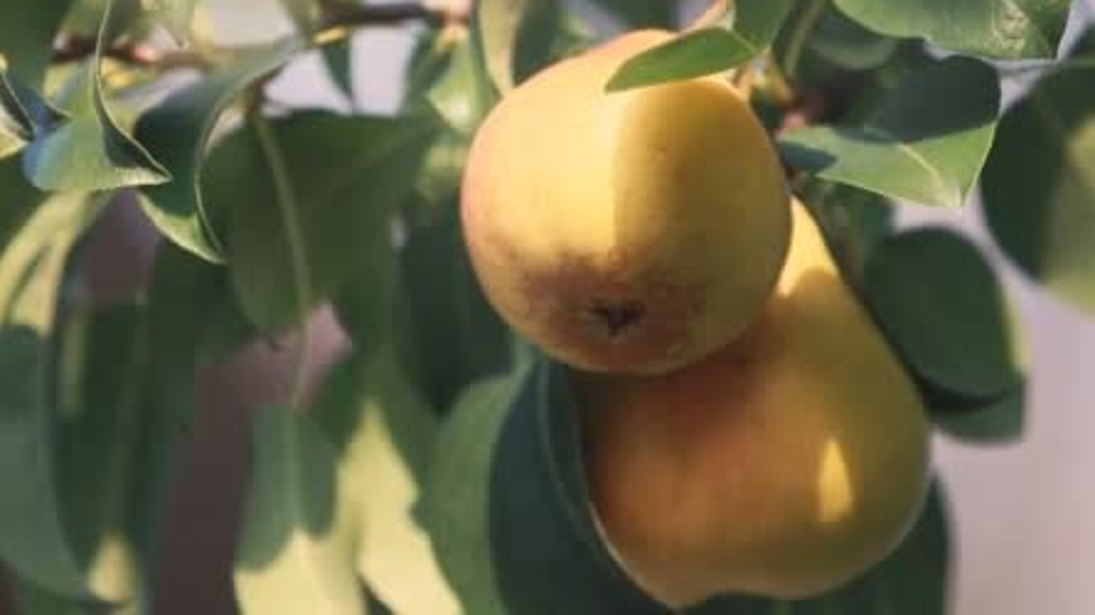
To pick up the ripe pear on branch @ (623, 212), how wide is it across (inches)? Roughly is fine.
about 2in
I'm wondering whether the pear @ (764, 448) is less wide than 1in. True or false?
false
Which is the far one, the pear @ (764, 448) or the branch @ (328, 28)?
the branch
